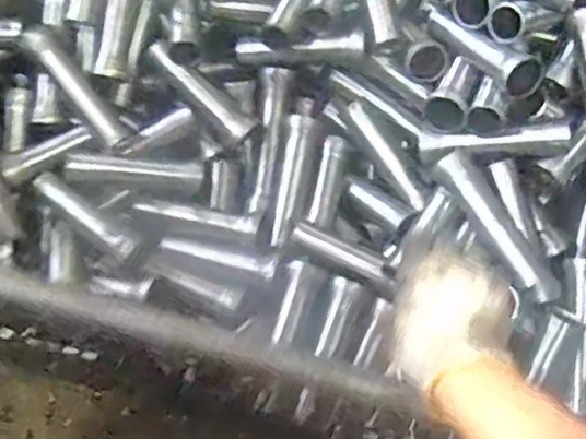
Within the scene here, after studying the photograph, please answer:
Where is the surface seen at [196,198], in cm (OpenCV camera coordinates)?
(-13.8, -3.3, 99.2)

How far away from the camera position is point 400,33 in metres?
0.96

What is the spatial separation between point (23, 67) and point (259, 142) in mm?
376

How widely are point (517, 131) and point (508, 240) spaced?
0.480 ft

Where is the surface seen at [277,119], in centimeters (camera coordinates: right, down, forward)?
(-2.3, -14.4, 99.2)

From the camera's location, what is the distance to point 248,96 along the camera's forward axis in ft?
3.26

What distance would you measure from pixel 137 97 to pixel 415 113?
0.41 m

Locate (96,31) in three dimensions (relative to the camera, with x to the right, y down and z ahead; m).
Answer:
(-0.283, -0.273, 0.983)

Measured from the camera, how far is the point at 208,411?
4.322 ft

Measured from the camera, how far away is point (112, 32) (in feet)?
3.22

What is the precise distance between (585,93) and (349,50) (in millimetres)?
315

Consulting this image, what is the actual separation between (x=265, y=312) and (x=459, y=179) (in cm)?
30.2

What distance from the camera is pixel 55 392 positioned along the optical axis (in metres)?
1.25

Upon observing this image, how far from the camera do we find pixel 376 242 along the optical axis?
0.99 meters

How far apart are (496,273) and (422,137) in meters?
0.20

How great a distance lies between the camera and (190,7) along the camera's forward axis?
3.208 feet

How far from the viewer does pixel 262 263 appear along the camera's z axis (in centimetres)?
93.4

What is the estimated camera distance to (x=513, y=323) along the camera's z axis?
0.87m
